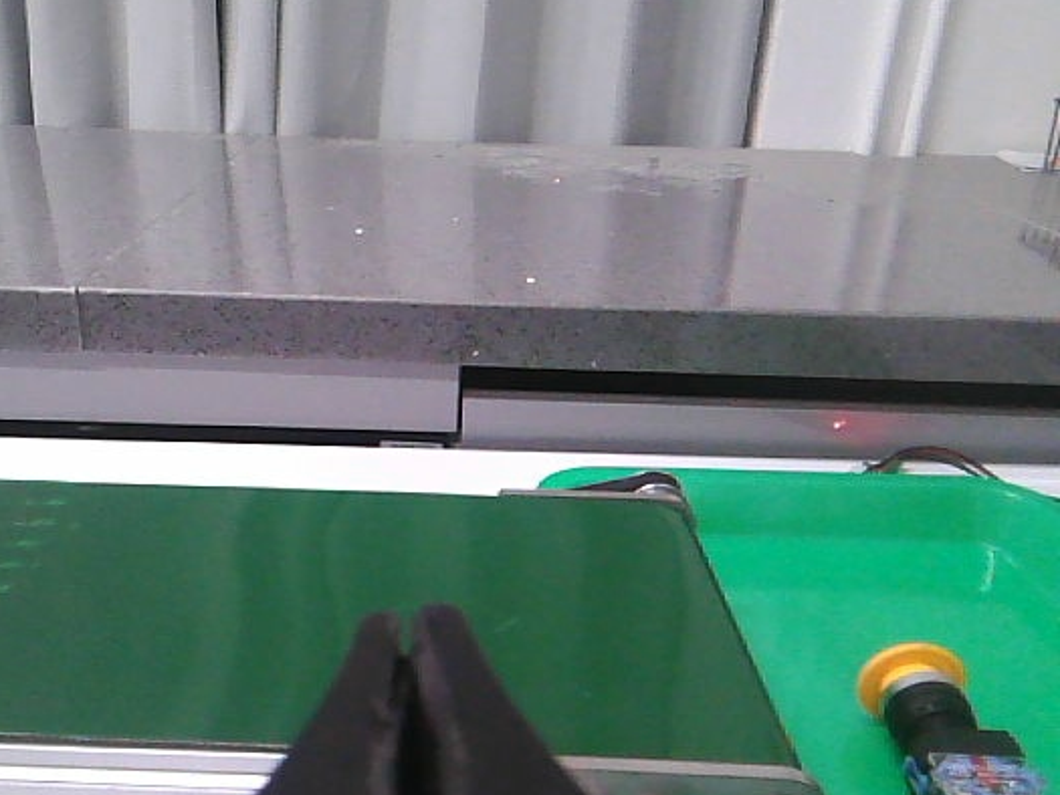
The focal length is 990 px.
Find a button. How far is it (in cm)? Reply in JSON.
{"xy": [949, 745], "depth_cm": 33.7}
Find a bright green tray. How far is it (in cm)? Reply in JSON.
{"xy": [859, 559], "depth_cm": 49.9}
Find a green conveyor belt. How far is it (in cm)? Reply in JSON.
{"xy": [235, 612], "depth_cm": 33.6}
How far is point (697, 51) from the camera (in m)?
1.098
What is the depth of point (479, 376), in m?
0.599
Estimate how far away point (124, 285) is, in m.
0.582
